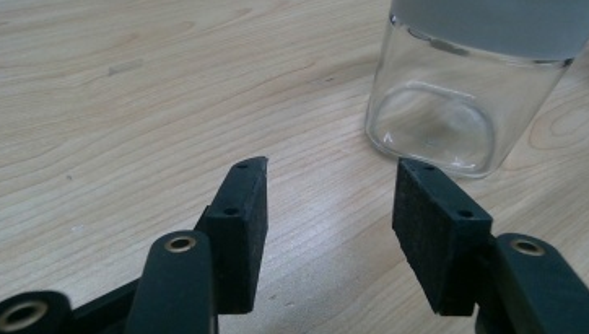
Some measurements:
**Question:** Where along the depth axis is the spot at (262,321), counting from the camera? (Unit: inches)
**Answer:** Somewhere near 5.0 in.

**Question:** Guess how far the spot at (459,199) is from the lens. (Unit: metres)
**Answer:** It's about 0.078 m away.

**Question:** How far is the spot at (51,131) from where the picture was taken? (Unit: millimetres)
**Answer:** 185 mm, roughly.

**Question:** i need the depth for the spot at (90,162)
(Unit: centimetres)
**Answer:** About 17.1 cm from the camera.

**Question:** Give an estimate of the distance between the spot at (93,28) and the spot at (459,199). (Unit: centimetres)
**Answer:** I get 27.8 cm.

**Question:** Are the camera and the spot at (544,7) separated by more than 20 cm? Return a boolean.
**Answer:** false

